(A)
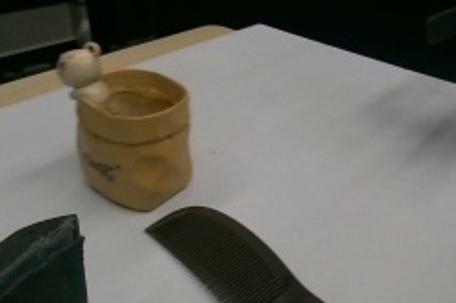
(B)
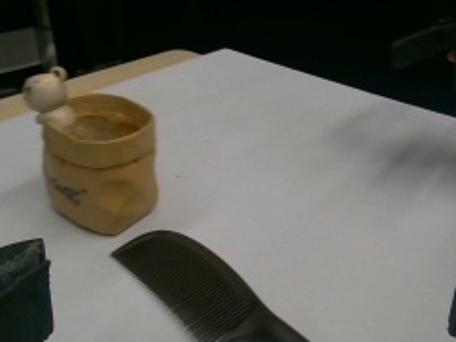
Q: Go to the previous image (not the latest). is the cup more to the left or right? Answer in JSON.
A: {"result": "left"}
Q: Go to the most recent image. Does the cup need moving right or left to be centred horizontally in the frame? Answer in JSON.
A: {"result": "right"}
